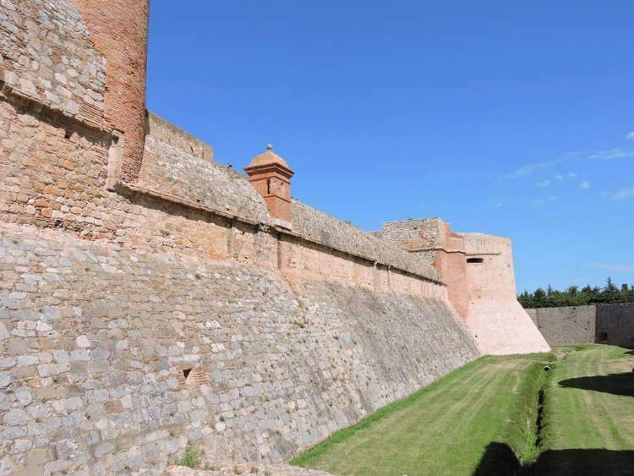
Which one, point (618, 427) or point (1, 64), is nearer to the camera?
point (1, 64)

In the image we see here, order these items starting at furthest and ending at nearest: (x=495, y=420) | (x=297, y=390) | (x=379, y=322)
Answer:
(x=379, y=322) → (x=495, y=420) → (x=297, y=390)

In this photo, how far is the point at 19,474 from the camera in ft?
14.9

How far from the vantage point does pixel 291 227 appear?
12875 millimetres

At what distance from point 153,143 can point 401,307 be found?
45.1ft

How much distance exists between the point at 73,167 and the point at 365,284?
1263 cm

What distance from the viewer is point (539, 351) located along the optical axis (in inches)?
1183

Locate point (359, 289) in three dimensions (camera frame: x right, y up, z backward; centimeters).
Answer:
(151, -182, -1716)

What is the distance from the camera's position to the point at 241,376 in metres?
8.17

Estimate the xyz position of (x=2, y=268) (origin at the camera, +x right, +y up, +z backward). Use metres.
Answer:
(-3.62, -0.35, -5.58)

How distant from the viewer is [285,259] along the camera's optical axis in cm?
1253

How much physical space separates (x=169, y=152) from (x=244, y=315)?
359 centimetres

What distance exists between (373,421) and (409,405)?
260 centimetres

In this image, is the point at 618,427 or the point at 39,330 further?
the point at 618,427

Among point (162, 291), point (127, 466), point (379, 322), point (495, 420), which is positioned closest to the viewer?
point (127, 466)

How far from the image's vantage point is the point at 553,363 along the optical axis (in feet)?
81.3

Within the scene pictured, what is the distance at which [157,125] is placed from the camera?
34.3ft

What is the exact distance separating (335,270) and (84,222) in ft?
31.2

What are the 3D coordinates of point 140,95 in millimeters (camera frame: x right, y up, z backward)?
(-3134, 2540, -8625)

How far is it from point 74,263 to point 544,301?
218 feet

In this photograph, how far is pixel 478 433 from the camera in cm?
1044

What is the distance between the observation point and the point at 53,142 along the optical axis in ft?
22.3

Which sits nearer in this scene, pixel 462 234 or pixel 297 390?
pixel 297 390
